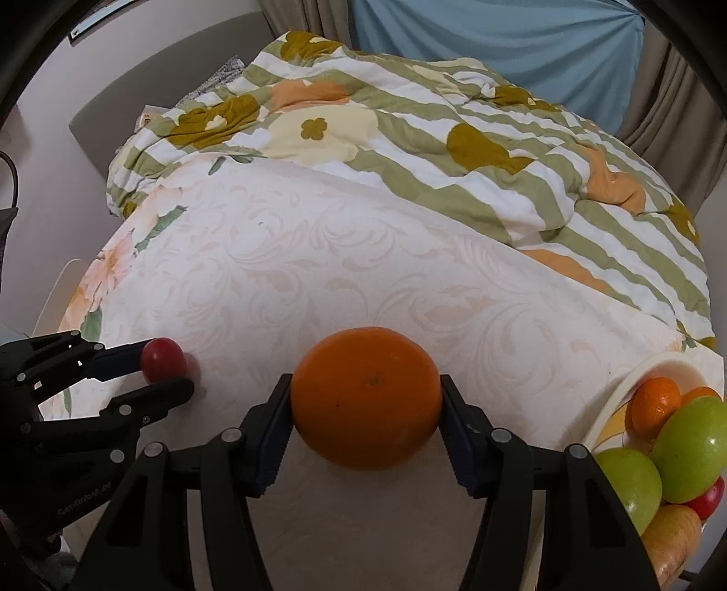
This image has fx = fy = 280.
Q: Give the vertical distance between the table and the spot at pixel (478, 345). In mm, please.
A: The spot at pixel (478, 345) is 0 millimetres above the table.
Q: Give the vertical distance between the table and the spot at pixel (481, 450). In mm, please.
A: Relative to the table, the height of the spot at pixel (481, 450) is 57 millimetres.
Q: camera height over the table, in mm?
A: The lens's height over the table is 139 millimetres.
